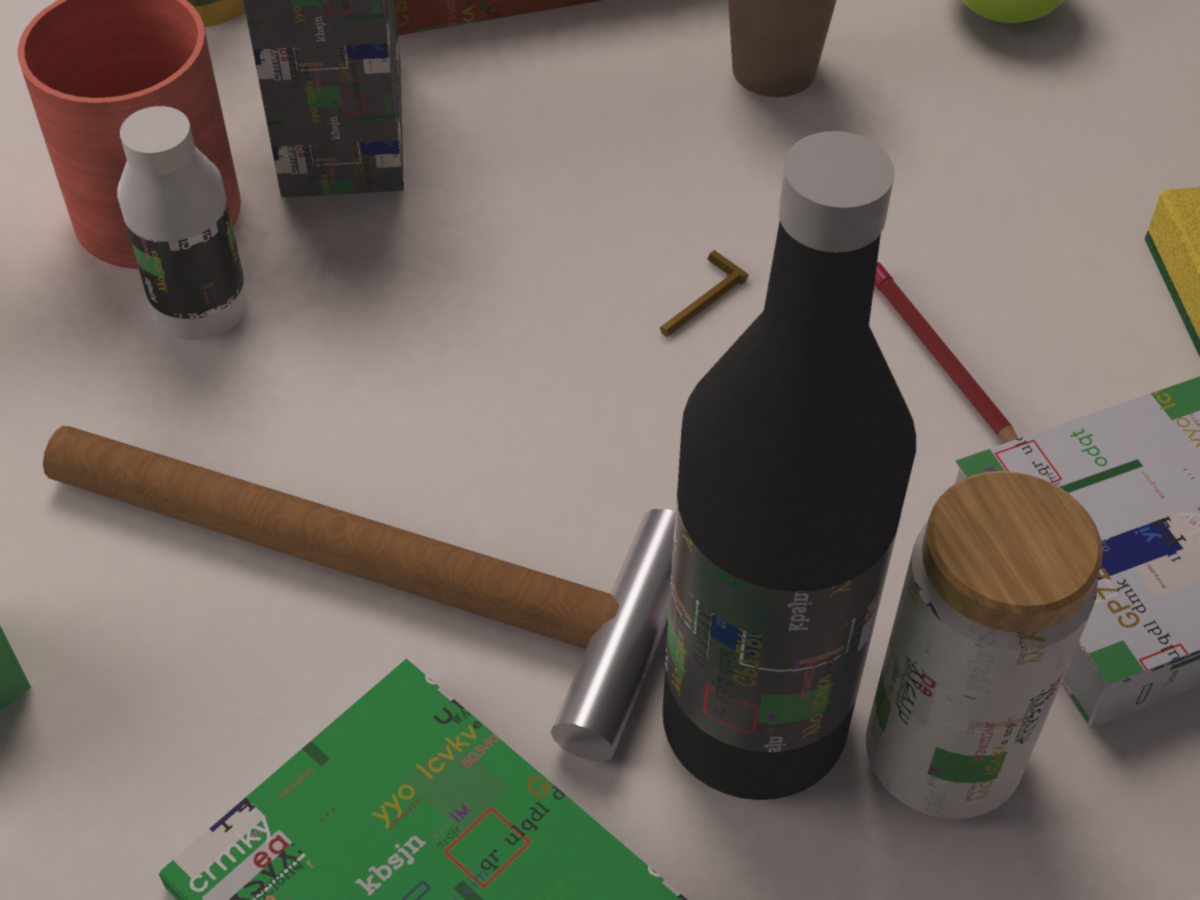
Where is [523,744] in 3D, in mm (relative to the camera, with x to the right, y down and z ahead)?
(-31, 119, 703)

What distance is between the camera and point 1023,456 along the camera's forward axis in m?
0.751

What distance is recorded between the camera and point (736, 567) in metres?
0.568

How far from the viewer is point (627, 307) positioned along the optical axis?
849 mm

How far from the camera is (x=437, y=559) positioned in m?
0.727

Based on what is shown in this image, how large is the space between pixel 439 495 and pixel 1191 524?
0.323 meters

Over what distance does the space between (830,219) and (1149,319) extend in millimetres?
429

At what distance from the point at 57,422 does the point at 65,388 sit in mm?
20

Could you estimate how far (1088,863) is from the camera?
67.2 centimetres

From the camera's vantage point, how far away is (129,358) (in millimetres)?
827

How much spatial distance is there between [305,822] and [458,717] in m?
0.072

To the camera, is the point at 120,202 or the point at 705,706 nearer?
the point at 705,706

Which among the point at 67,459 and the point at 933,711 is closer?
the point at 933,711

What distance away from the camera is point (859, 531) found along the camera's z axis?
55.0 centimetres

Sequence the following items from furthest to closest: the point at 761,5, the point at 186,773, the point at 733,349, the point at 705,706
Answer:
the point at 761,5 → the point at 186,773 → the point at 705,706 → the point at 733,349

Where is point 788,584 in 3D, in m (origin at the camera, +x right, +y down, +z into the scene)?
(0.061, 0.044, 0.567)

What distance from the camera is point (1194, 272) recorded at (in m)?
0.825
